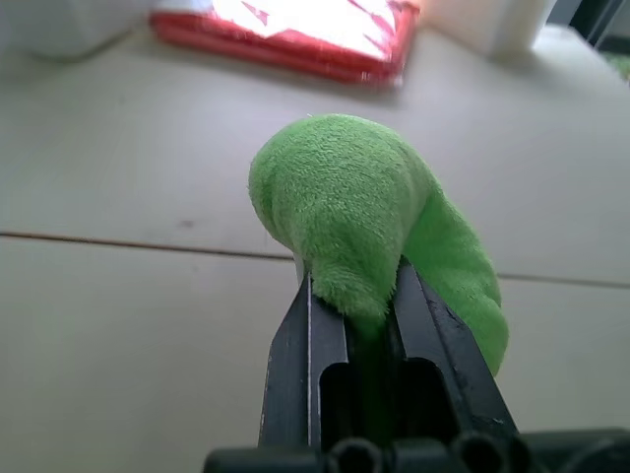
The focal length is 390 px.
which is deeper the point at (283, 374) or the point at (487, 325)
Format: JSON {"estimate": "point at (487, 325)"}
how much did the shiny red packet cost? Can't tell from the photo.
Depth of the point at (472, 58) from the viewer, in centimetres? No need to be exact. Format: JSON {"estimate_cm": 38}
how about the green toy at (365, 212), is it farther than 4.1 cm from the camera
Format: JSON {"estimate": true}
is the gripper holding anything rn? Yes, it's holding a soft, fuzzy green fabric item between its jaws.
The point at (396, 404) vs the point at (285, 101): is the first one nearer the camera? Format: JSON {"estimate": true}
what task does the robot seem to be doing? Picking up or moving a soft item
